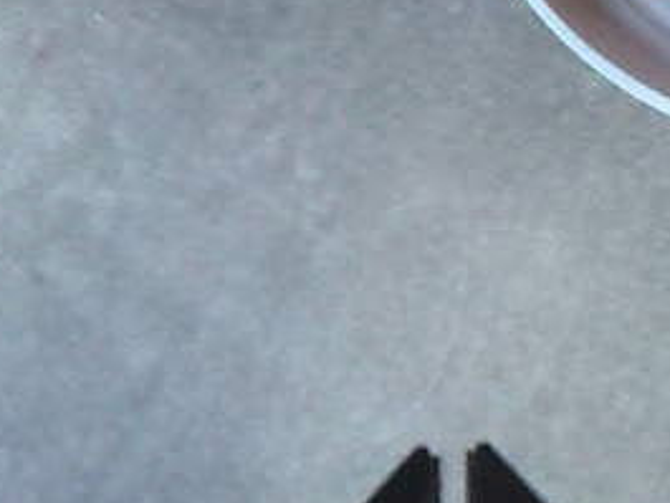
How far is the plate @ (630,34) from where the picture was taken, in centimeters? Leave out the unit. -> 25.3
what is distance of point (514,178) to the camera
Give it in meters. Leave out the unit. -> 0.278
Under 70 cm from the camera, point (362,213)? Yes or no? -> yes
